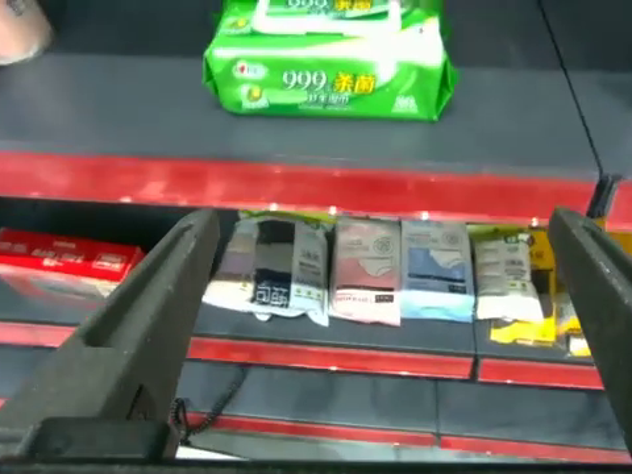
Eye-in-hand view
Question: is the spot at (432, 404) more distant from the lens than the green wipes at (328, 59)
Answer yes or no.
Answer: yes

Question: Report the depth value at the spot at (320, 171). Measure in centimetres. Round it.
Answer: 34 centimetres

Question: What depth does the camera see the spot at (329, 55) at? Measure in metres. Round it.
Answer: 0.33 metres

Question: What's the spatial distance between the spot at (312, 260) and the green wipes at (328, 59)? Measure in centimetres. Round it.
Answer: 45 centimetres

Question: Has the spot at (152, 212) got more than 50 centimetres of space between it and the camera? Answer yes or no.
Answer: yes

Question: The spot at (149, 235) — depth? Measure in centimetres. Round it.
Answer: 82 centimetres

